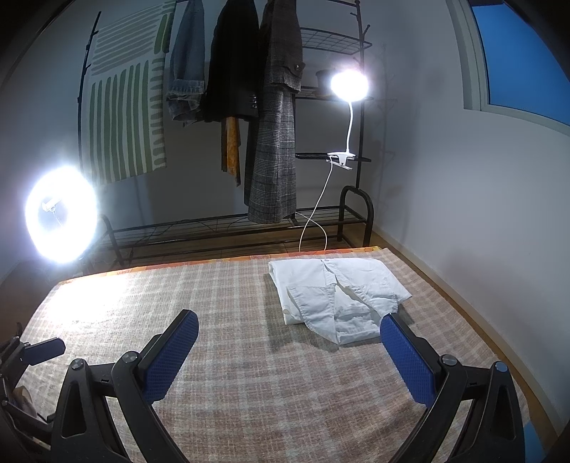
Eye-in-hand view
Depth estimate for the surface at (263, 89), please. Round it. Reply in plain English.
About 22 inches.
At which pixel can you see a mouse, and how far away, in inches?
There isn't a mouse in this view.
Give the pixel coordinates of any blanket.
(214, 338)
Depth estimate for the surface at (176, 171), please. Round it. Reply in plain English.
46 inches from the camera.
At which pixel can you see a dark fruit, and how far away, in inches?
I don't see any dark fruit in this image.
